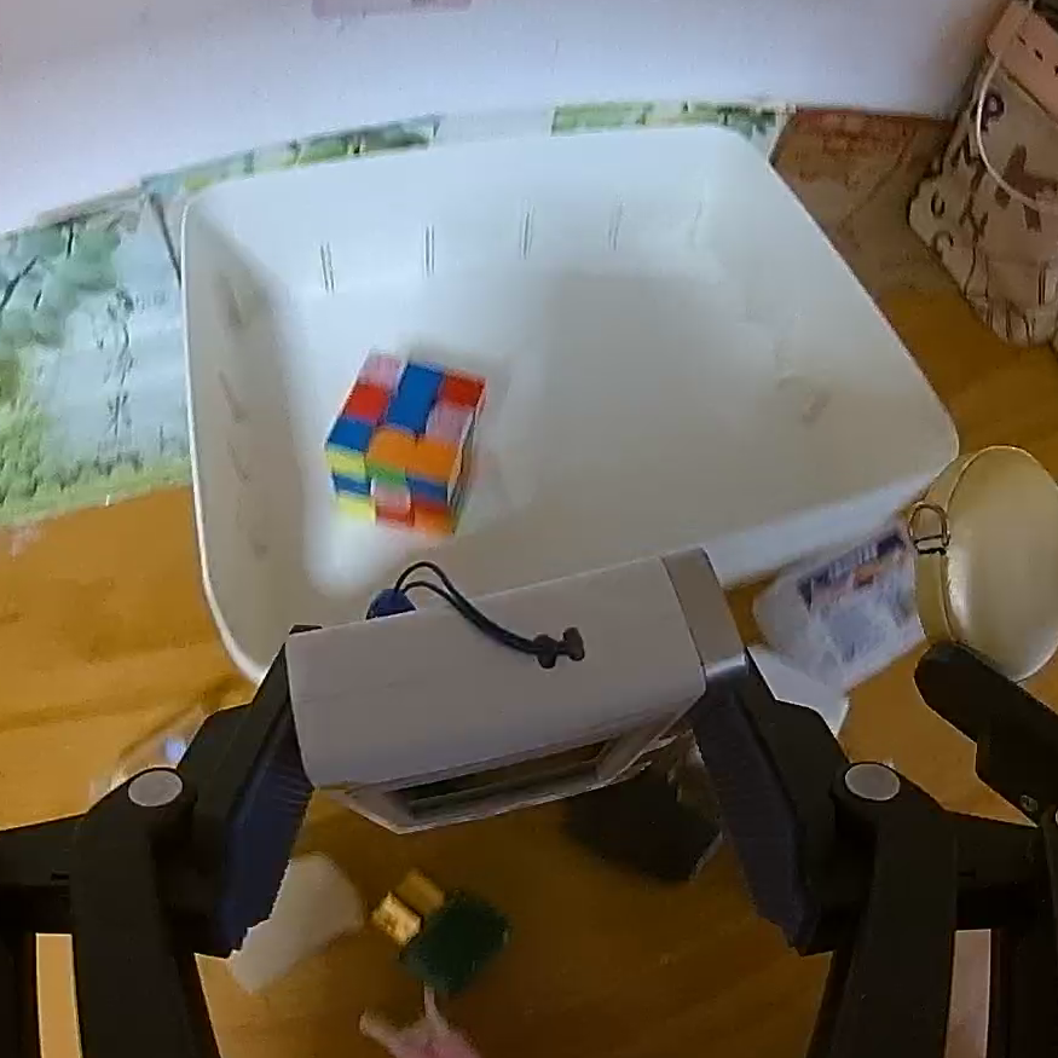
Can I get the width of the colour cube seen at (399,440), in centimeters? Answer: 5.7 centimeters
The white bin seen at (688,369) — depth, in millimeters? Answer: 403 millimeters
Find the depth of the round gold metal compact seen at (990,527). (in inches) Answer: 5.1 inches
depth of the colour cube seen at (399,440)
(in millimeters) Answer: 300 millimeters
